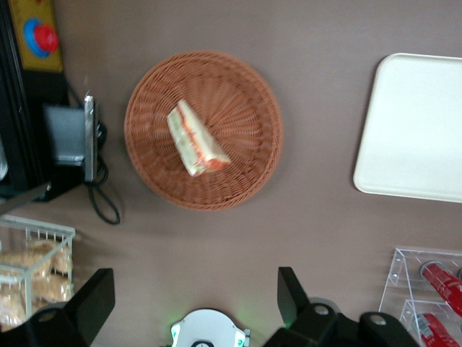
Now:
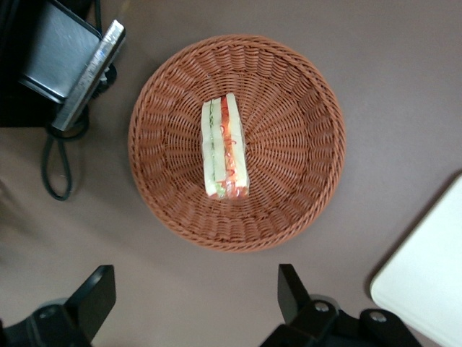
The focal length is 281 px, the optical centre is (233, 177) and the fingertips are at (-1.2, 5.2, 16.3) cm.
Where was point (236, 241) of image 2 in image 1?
[236, 195]
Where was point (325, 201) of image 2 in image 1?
[279, 139]
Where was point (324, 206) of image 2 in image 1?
[280, 143]
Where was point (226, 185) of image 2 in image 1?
[199, 163]
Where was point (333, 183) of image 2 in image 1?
[278, 125]
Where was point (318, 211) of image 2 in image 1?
[278, 148]
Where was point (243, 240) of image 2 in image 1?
[241, 192]
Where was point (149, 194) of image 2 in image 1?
[164, 193]
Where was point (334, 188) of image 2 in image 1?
[281, 127]
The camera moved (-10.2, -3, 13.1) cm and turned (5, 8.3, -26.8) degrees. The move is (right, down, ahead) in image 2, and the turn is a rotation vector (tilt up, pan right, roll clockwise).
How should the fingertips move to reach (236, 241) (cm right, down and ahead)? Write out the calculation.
Same point in image 1: (236, 195)
Lens distortion: small
With the camera's turn undone = (236, 195) rotated by (-5, -8.3, 26.8) degrees = (182, 209)
Shift in x = 182 - 236 = -54 px
Pixels from centre = 182 - 233 = -51 px
Depth = (focal length · move right - pixels from centre · move ahead) / shift = (281 · (-10.2) - (-51) · 13.1) / (-54) = (-2866.2 - (-668.1)) / (-54) = -2198.1 / (-54) = 40.7 cm
Right of the camera = (x - centre x) · depth / focal length = (236 - 233) · 40.7 / 281 = 0.4 cm
Down from the camera = (y - centre y) · depth / focal length = (241 - 177) · 40.7 / 281 = 9.3 cm
Offset = (right, down, depth) - fingertips = (0.4, 9.3, 40.7) - (-1.2, 5.2, 16.3) = (1.6, 4.1, 24.4) cm
Would the fingertips close on that exact spot? no
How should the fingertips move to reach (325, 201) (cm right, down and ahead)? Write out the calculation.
Same point in image 1: (279, 139)
Lens distortion: small
With the camera's turn undone = (279, 139) rotated by (-5, -8.3, 26.8) degrees = (245, 178)
Shift in x = 245 - 325 = -80 px
Pixels from centre = 245 - 233 = 12 px
Depth = (focal length · move right - pixels from centre · move ahead) / shift = (281 · (-10.2) - 12 · 13.1) / (-80) = (-2866.2 - 157.2) / (-80) = -3023.4 / (-80) = 37.8 cm
Right of the camera = (x - centre x) · depth / focal length = (325 - 233) · 37.8 / 281 = 12.4 cm
Down from the camera = (y - centre y) · depth / focal length = (201 - 177) · 37.8 / 281 = 3.2 cm
Offset = (right, down, depth) - fingertips = (12.4, 3.2, 37.8) - (-1.2, 5.2, 16.3) = (13.6, -2.0, 21.5) cm
Would the fingertips close on that exact spot? no
